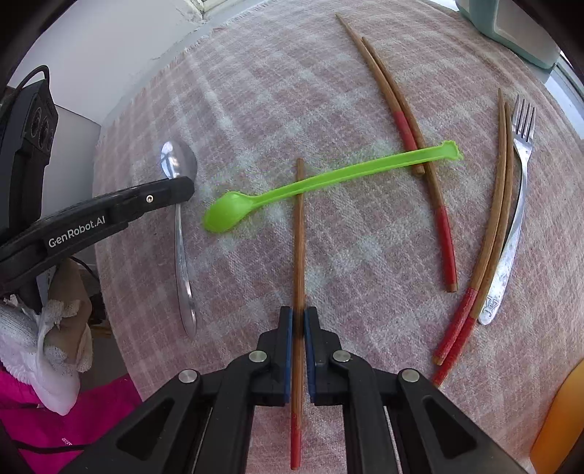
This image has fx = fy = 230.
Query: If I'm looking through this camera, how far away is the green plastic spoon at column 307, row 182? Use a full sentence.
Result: Looking through the camera, the green plastic spoon at column 307, row 182 is about 12.9 centimeters away.
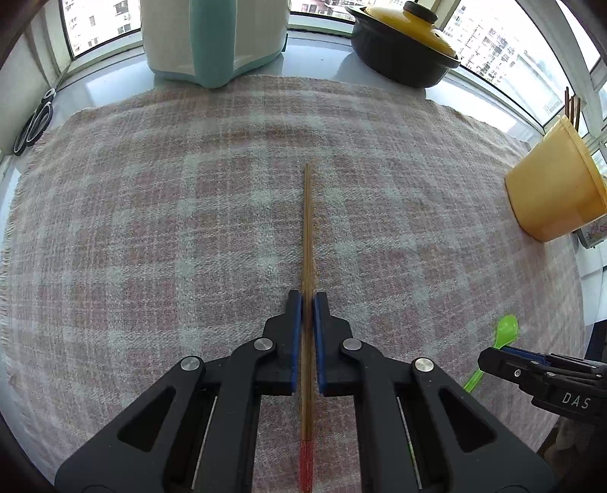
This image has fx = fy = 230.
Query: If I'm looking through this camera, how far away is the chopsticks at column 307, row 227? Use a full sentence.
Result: Looking through the camera, the chopsticks at column 307, row 227 are about 14.3 centimeters away.
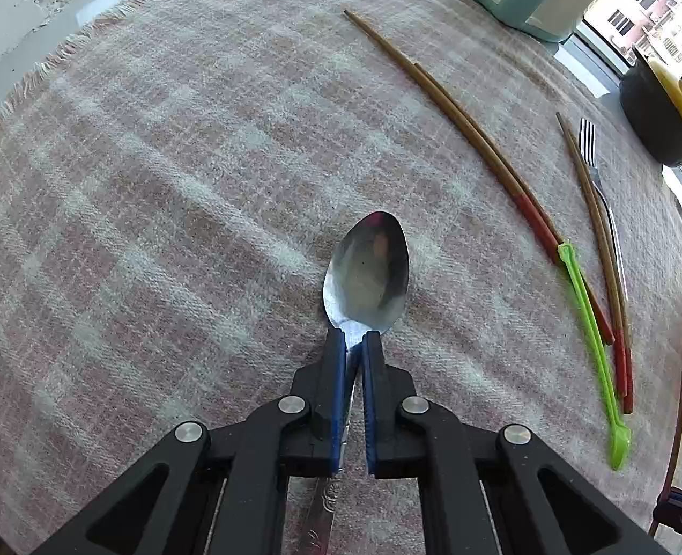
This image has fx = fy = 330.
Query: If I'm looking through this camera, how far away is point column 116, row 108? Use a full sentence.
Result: Looking through the camera, point column 116, row 108 is about 13.2 centimeters away.
